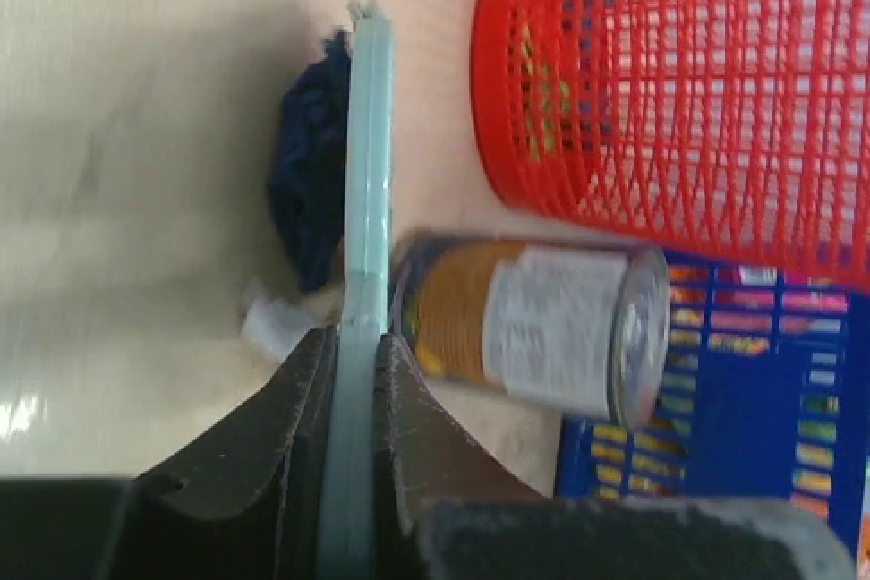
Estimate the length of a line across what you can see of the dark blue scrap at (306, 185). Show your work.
Actual size: about 8.0 cm
Edge pixels: (302, 290), (311, 65)
Size in the image = sqrt((311 - 302)^2 + (290 - 65)^2) = 225 px
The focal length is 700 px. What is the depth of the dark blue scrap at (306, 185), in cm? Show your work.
Distance from the camera = focal length * actual size / size in the image = 700 * 8.0 / 225 = 24.9 cm
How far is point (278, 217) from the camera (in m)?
0.245
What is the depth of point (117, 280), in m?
0.198
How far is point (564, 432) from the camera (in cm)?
54.6
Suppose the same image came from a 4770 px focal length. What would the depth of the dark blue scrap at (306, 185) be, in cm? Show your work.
Distance from the camera = focal length * actual size / size in the image = 4770 * 8.0 / 225 = 169.6 cm
